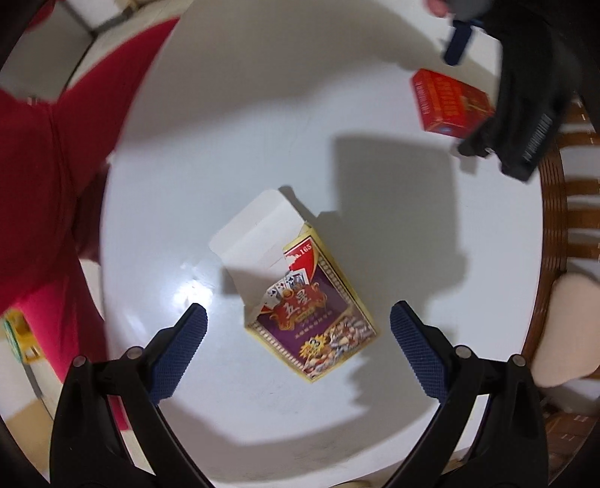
distance camera the point at <338, 254>
[centimeters]
15.4

Distance of the point at <140, 176> from the lens in centimeters?
14.8

Find the real distance, not the image one, between the point at <182, 298> and the point at <408, 150>. [centimeters]
20.4

How far does the point at <182, 298> lie from the point of view of this shot in centimeters?
15.0

What's the camera depth reading for the point at <261, 124> in centimeters?
15.1

Find the distance between the point at <234, 339> and the camera. [centimeters]
15.1

If I'm looking through this camera, how far away is the point at <176, 312> in centimeters?
14.9

Please report the distance between the lens and the point at <408, 150>. [centimeters]
15.6

